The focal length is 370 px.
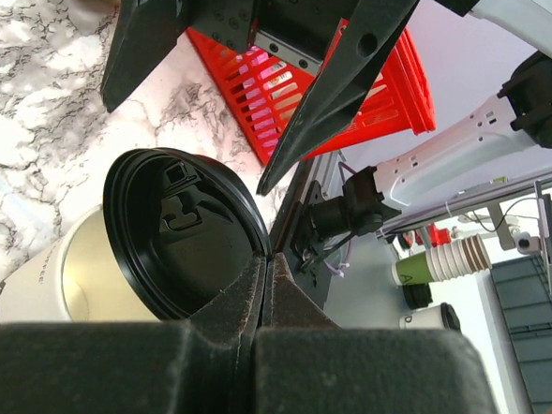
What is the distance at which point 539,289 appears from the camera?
2.141 meters

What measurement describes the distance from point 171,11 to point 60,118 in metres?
0.162

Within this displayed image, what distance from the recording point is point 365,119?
0.457 m

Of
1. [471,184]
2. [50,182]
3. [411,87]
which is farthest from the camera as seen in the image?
[471,184]

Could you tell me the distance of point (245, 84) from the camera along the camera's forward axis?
501 mm

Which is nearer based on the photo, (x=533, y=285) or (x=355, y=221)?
(x=355, y=221)

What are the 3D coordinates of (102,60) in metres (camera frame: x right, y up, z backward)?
(-0.168, 0.142, -0.360)

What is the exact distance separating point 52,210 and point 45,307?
0.423ft

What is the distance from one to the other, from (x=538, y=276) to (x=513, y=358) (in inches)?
21.57

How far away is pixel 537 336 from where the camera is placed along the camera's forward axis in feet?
6.521

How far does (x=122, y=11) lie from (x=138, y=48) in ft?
0.060

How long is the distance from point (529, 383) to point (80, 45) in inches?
95.03

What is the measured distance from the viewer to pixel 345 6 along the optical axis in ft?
0.621

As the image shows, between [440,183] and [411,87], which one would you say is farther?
[440,183]

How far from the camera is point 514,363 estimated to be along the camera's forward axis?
6.466ft

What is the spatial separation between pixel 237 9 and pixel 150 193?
0.112 metres

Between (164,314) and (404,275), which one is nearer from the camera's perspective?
(164,314)

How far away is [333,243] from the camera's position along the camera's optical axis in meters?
0.635

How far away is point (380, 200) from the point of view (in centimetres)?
52.5

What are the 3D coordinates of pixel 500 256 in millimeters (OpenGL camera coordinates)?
(626, -137, -995)

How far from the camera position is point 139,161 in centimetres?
16.3

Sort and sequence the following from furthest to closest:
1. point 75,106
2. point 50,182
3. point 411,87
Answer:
point 411,87, point 75,106, point 50,182

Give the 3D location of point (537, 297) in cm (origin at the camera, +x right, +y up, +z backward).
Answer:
(156.2, -54.0, -212.1)
